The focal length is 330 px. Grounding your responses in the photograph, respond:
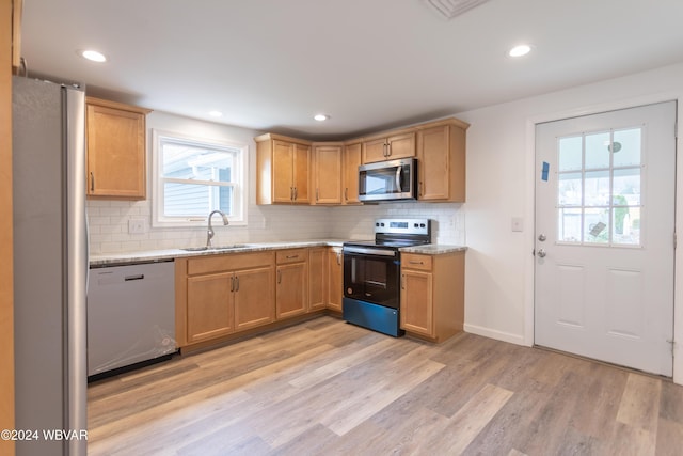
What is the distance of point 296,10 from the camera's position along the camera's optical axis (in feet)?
5.71

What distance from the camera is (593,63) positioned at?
2340 mm

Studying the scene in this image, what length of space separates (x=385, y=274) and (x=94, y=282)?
2.49 metres

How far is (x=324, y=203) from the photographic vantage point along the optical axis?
431cm

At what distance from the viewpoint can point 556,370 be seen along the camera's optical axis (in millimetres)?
2609

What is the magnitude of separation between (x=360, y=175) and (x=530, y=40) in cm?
224

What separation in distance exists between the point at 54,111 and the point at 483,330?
3.60 meters

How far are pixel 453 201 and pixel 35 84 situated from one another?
3145 millimetres

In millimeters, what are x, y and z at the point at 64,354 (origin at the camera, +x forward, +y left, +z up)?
(1061, 889, -404)

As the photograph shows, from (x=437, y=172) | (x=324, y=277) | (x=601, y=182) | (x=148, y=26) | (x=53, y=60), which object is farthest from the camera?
(x=324, y=277)

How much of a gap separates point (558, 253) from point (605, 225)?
0.41m

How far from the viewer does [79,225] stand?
1.10m

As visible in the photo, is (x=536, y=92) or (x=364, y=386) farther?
(x=536, y=92)

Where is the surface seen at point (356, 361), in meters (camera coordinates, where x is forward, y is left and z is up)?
(2.80, -0.13, -1.13)

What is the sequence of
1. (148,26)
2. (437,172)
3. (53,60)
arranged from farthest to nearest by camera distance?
(437,172), (53,60), (148,26)

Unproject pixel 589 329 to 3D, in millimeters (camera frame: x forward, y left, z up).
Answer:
(2775, -2085, -852)

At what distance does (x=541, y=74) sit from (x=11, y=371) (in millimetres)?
3320

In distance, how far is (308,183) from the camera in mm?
4281

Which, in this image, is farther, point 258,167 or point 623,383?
point 258,167

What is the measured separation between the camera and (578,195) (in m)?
2.81

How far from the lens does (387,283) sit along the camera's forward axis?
3418 mm

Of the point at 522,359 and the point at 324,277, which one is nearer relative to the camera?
the point at 522,359

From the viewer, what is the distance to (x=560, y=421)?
1.96 meters
